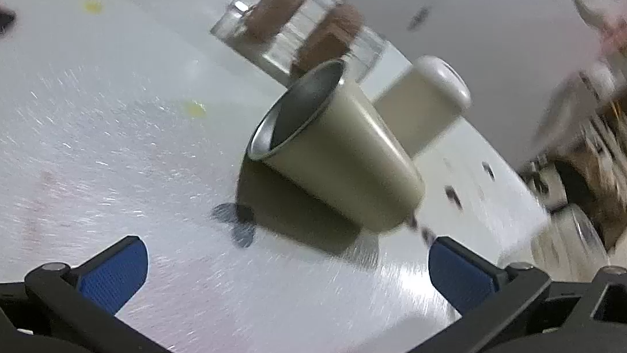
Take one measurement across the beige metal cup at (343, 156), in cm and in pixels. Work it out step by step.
Actual size ≈ 6.7 cm
Endpoints: (318, 199), (373, 107)
Size in pixels = sqrt((373 - 318)^2 + (199 - 107)^2) = 107 px
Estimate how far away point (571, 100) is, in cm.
106.9
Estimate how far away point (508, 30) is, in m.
1.070
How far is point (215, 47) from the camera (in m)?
0.335
